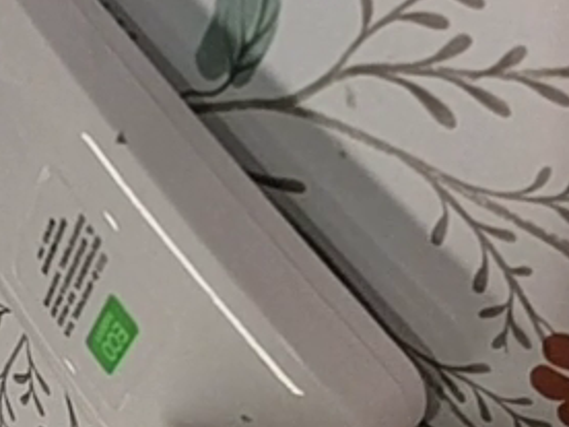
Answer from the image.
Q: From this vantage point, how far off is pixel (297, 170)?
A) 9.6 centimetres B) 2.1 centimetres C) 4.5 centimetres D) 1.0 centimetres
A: A
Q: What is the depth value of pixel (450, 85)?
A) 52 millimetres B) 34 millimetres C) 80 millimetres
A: C
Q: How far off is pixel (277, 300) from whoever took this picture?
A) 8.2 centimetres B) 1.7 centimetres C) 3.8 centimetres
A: A
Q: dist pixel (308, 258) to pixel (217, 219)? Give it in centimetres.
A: 1.2 centimetres
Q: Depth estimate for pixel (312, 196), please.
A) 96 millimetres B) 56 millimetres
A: A
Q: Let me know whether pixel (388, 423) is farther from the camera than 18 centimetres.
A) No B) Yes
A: A
